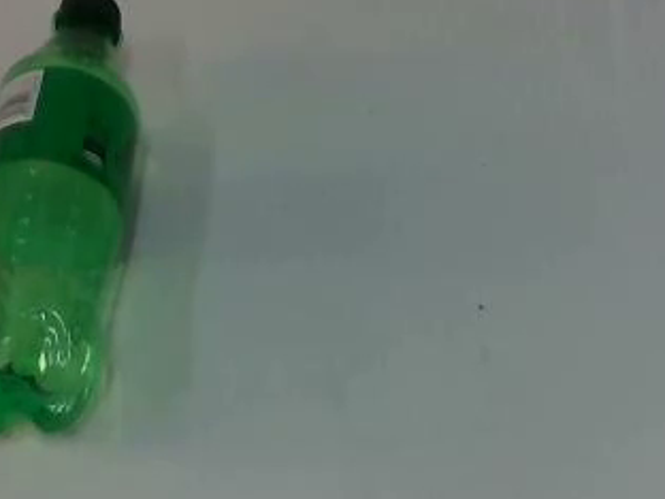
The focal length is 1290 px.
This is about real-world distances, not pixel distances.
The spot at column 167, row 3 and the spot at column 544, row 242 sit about 10.1 inches from each other.
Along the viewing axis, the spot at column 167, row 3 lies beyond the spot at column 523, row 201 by 4.9 inches.
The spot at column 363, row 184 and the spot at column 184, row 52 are 5.3 inches apart.
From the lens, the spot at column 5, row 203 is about 20.1 inches away.
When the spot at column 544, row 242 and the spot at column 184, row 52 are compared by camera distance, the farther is the spot at column 184, row 52.
